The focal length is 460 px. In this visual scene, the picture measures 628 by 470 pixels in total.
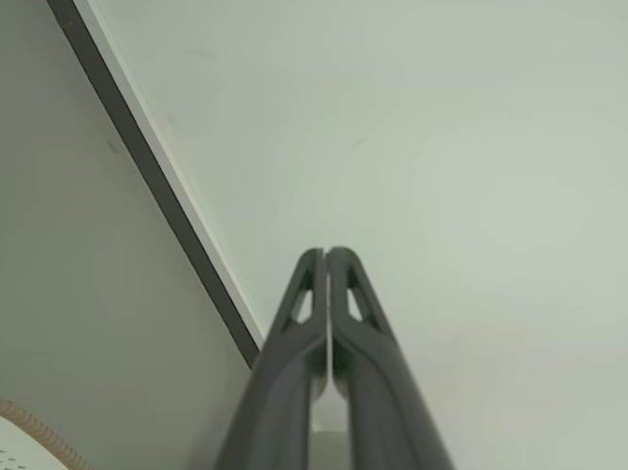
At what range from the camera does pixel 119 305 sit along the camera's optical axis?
0.679 m

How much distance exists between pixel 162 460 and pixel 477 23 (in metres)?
0.773

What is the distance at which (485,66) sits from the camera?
2.028 ft

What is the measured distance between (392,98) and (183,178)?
1.217ft

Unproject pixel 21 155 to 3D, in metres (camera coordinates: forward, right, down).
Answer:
(0.576, -0.375, -0.102)

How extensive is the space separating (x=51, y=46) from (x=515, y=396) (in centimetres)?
101.0

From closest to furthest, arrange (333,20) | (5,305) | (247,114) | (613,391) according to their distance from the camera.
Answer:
(5,305) → (333,20) → (247,114) → (613,391)

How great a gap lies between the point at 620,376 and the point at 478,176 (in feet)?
1.601

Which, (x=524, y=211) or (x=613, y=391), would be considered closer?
(x=524, y=211)

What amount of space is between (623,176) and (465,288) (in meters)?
0.296

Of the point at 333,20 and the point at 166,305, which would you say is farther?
the point at 166,305

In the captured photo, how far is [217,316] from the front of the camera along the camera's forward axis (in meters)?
0.906

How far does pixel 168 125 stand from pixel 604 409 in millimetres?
959

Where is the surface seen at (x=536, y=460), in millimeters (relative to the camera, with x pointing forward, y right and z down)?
(965, 477, 484)

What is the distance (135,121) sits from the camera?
0.727 meters

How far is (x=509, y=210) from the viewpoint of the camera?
712 mm

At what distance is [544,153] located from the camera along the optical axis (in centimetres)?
66.1

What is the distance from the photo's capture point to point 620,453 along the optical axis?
3.005ft

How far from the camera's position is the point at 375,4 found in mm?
601

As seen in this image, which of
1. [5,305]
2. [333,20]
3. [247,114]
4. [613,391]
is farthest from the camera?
[613,391]

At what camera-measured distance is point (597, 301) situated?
76.1cm

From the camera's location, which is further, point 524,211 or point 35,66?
point 524,211

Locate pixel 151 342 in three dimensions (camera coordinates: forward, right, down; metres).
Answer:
(0.725, -0.258, 0.171)
